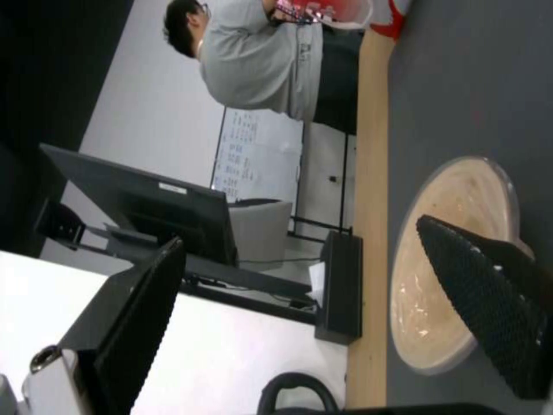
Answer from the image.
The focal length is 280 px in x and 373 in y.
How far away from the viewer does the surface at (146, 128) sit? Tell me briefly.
I'd estimate 3.35 metres.
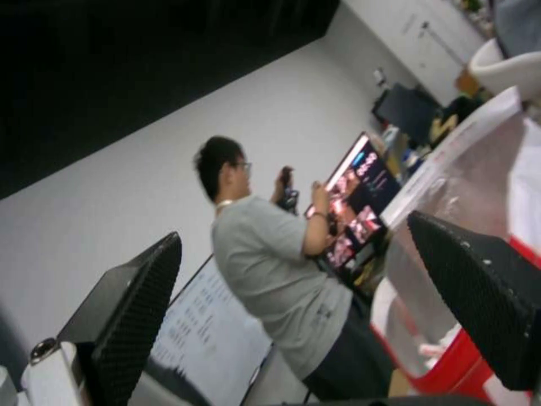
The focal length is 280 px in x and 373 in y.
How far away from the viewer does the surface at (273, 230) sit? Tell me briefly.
I'd estimate 1.00 metres.
